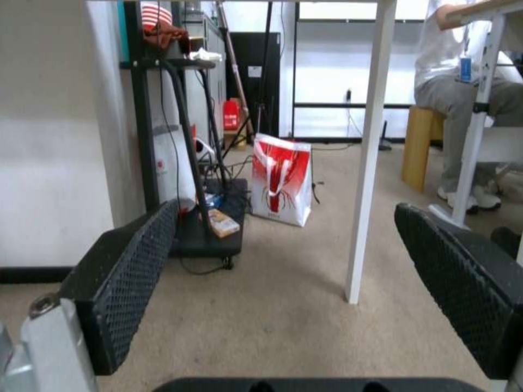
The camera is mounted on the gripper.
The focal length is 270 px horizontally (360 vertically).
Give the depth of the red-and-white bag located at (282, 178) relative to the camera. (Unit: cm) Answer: 127.0 centimetres.
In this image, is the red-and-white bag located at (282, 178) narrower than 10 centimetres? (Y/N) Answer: N.
